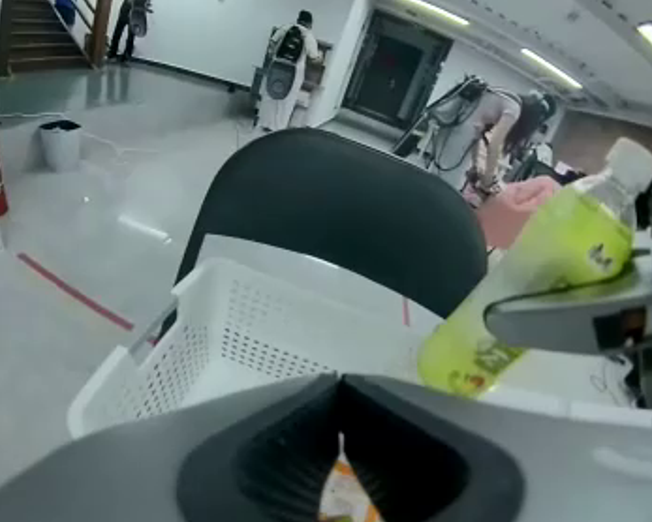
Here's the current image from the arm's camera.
Give me the direct distance from the basket located at [273, 327] to the bottle located at [538, 271]. Measure in feet. No need to be exact. Tell me briefly.
It comes to 1 ft.
Under 2 ft from the camera, the basket located at [273, 327]? Reply YES or NO.
YES
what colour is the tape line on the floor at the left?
The tape line on the floor is red.
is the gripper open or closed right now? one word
Closed
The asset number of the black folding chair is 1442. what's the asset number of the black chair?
The black chair's asset number is 1442.
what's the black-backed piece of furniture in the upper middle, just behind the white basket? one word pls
Chair
How far into the scene is the spot at [314, 76], counting from the camera? Measure in feet. No need to be exact. Tell me briefly.
I'd say 11 ft.
